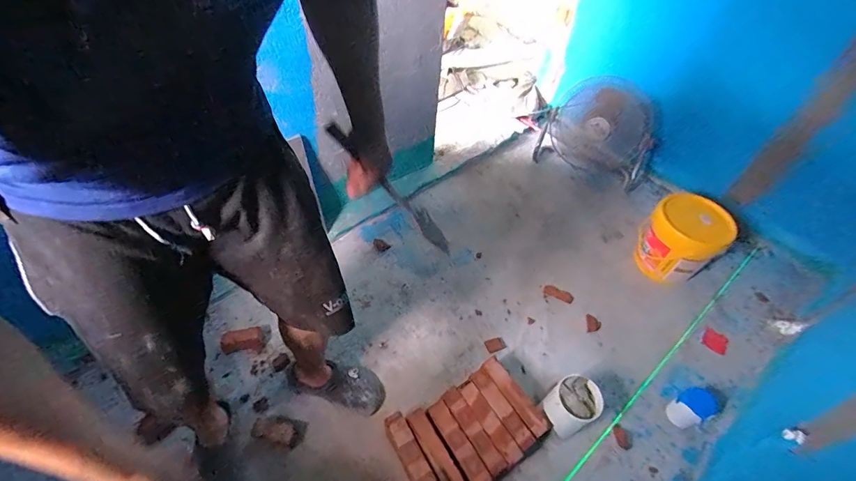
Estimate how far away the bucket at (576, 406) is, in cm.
103.7
